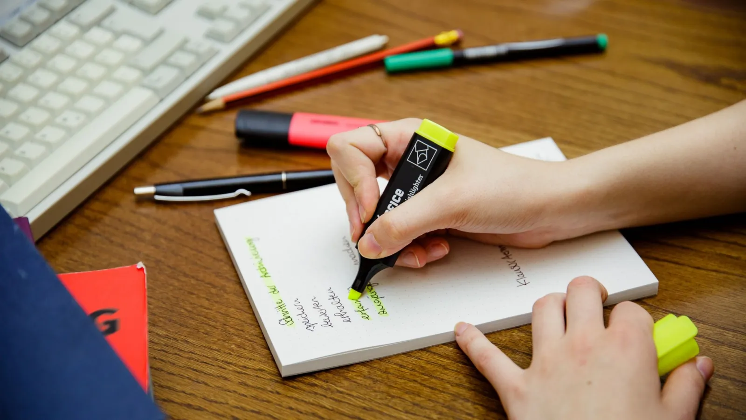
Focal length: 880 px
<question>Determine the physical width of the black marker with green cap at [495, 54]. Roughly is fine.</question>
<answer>10 millimetres</answer>
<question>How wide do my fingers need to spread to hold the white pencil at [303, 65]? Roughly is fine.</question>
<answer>8 millimetres</answer>
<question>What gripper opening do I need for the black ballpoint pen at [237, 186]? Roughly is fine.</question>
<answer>10 millimetres</answer>
